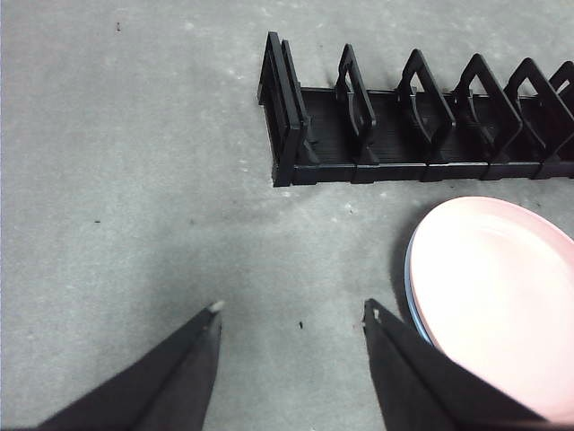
Along the direction of approach, how far does the rack at column 347, row 132 lie ahead of the tips? [centimetres] Answer in JSON. Answer: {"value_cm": 32.3}
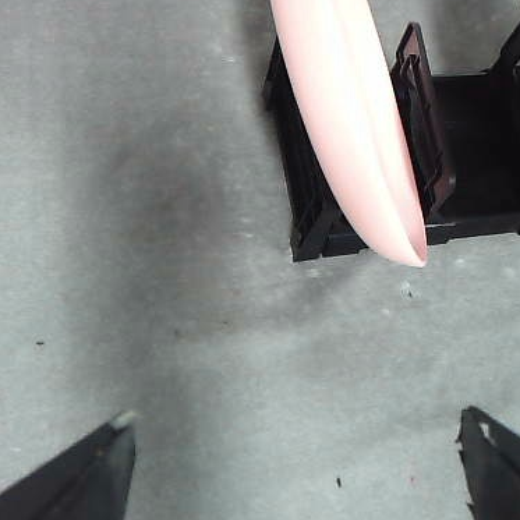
Along the direction of approach, how far does the pink plate at column 331, row 43 lie ahead of the tips? [centimetres] Answer in JSON. Answer: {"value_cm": 15.6}
